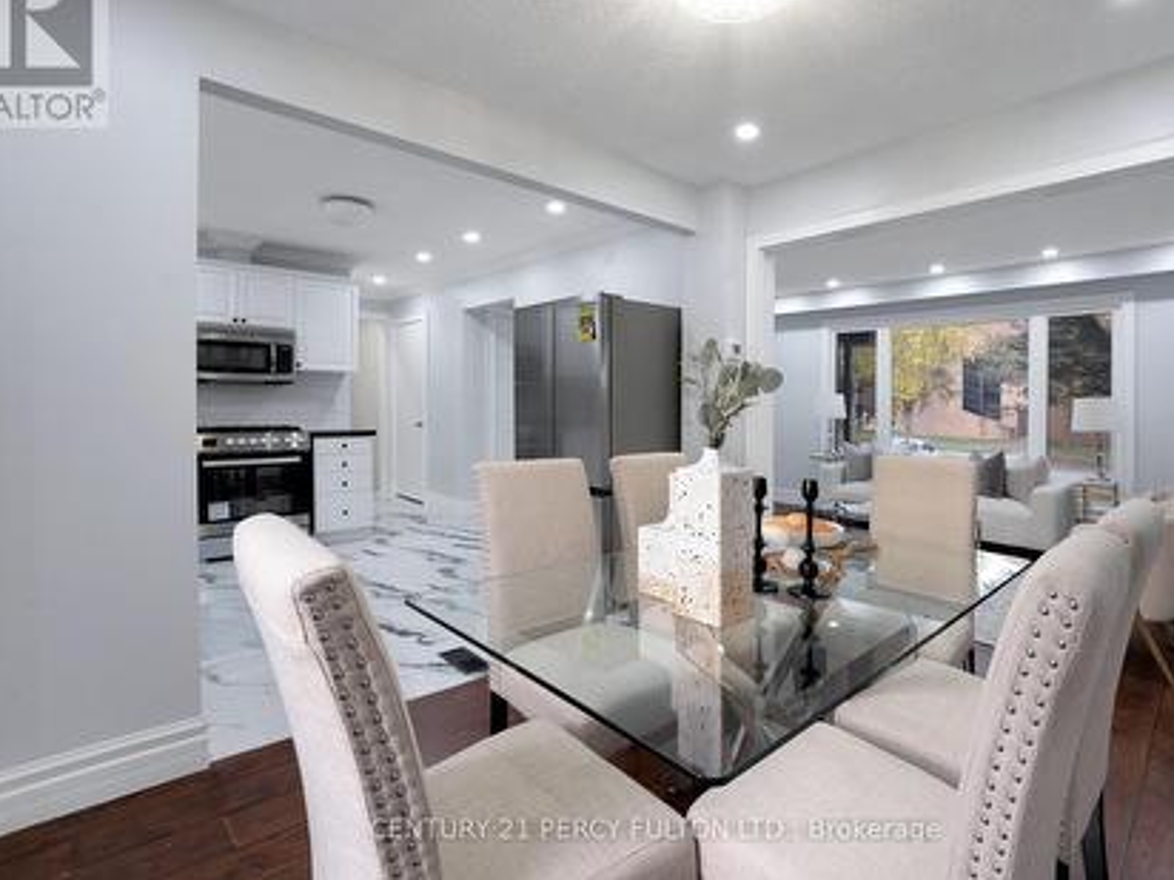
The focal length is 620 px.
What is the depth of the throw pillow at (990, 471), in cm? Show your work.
Opposite edges: (992, 452), (992, 497)
Physical size: about 37.4 cm
Size in pixels = 497 - 452 = 45 px
Distance from the camera = focal length * physical size / size in pixels = 620 * 37.4 / 45 = 515.3 cm
